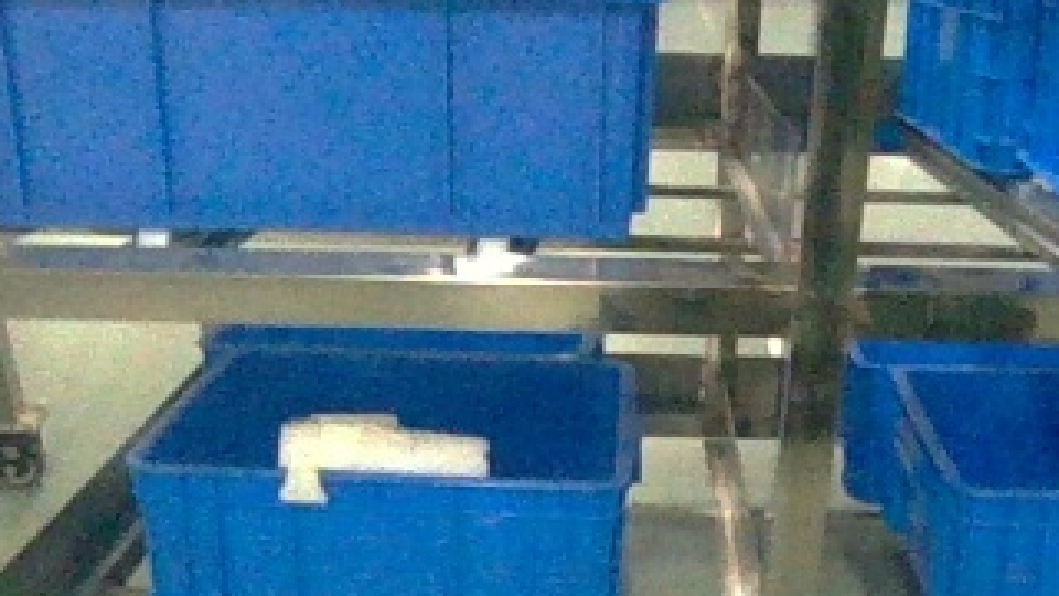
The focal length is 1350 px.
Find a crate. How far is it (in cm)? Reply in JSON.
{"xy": [494, 564], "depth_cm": 112.8}
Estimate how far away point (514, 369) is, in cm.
136.8
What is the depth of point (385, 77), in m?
0.867
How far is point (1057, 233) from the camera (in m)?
1.035
